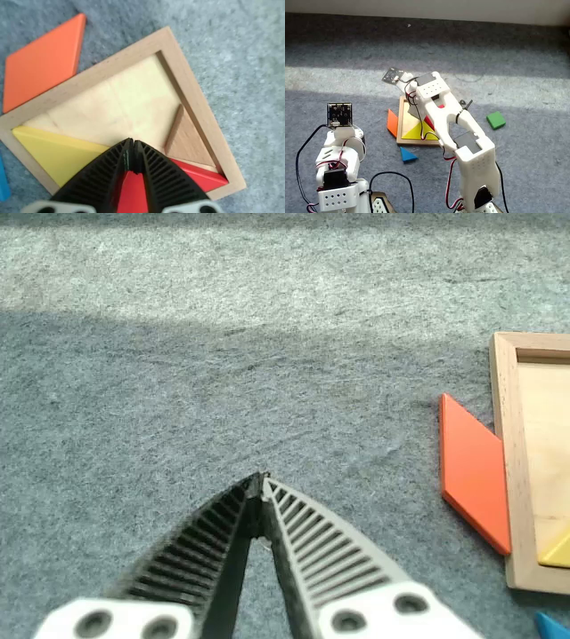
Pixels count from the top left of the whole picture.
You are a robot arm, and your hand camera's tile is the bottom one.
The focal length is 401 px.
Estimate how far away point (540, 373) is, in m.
0.195
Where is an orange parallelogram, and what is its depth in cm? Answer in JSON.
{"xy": [471, 470], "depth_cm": 17.4}
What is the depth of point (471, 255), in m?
0.230
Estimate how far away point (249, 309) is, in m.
0.231
